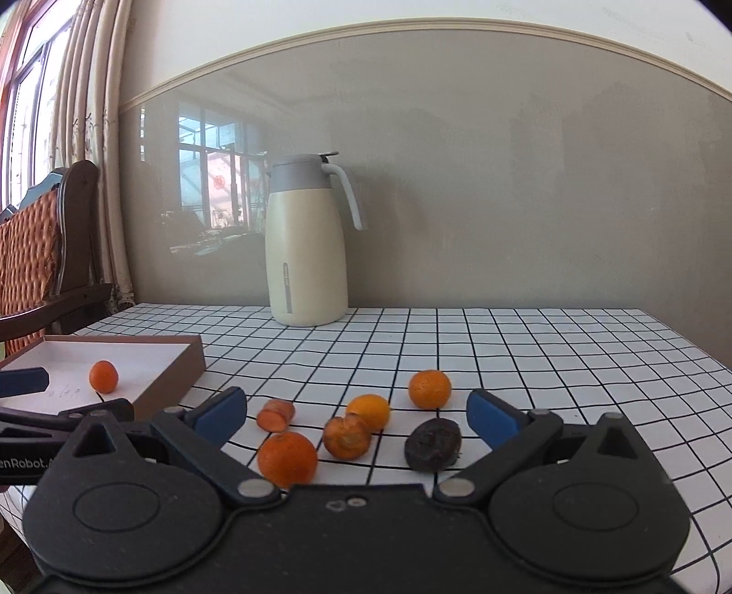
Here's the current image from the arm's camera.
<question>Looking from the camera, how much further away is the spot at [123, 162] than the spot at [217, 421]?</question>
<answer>592 mm</answer>
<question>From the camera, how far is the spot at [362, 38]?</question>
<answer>509 mm</answer>
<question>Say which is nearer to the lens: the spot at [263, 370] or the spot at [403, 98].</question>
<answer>the spot at [263, 370]</answer>
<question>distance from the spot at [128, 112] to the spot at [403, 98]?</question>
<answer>730 mm</answer>
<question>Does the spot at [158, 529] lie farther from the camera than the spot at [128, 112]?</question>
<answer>no</answer>
